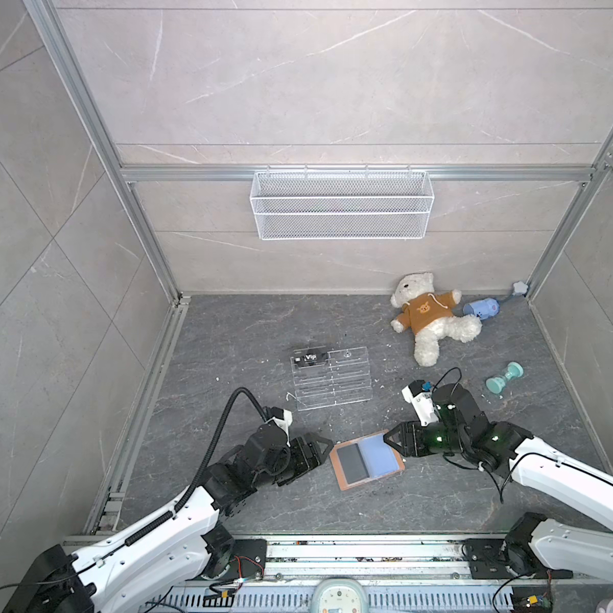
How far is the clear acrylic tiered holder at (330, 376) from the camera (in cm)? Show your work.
Real size ≈ 15.1 cm
Edges: (328, 347), (333, 404)
Size in pixels = √((333 - 328)² + (404 - 347)²) = 57 px
Focal length ≈ 370 px
Depth = focal length × real size / size in pixels = 370 × 15.1 / 57 = 98.0 cm
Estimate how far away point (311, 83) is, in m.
0.788
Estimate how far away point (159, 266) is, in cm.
113.6
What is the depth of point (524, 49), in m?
0.747
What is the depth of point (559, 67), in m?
0.773
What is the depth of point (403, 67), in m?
0.771
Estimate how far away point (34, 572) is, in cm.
43.0
